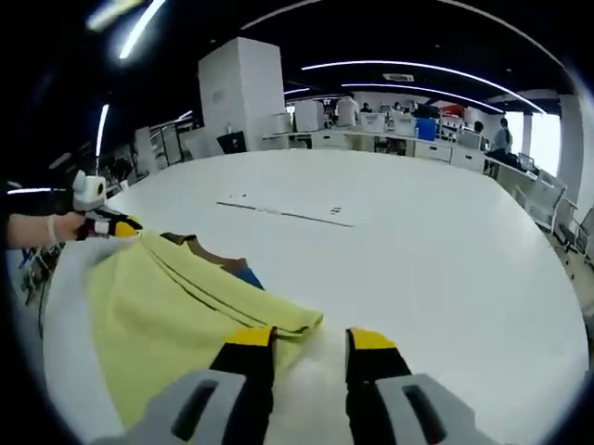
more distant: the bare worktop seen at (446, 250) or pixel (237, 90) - pixel (237, 90)
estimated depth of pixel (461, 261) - 18.1 centimeters
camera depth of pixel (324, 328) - 14.1 centimeters
